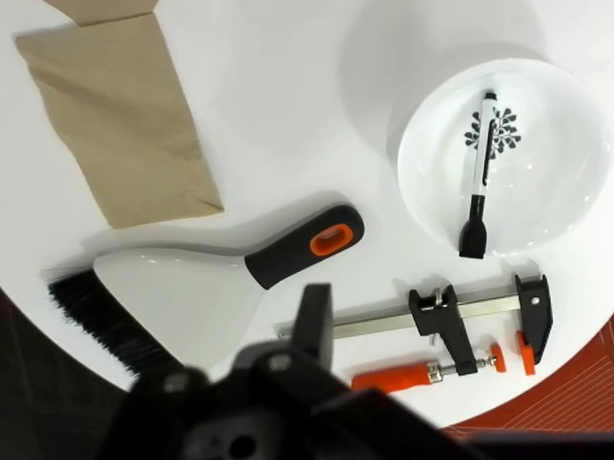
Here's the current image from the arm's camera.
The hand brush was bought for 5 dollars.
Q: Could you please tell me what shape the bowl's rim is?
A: The bowl's rim is round.
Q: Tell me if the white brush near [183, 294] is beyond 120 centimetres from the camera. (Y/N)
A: N
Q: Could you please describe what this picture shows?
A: A white table seen from above holds a brown paper item, a hand brush with black bristles, a bar clamp with an orange handle, and a white bowl with a marker in it, while part of a dark gripper shows at the bottom.
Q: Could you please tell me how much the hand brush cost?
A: The hand brush cost 5 dollars.
